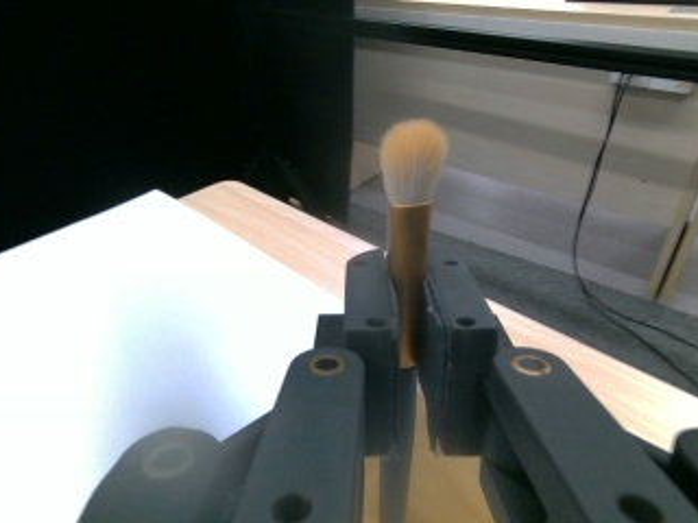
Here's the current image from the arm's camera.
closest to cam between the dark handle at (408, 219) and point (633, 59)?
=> the dark handle at (408, 219)
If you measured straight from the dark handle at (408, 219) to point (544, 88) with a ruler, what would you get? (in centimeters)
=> 133.5 cm
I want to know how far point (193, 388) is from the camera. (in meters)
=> 0.331 m
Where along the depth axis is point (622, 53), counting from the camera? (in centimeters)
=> 76.9 cm
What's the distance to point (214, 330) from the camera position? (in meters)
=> 0.377 m
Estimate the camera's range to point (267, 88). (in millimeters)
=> 1426 mm
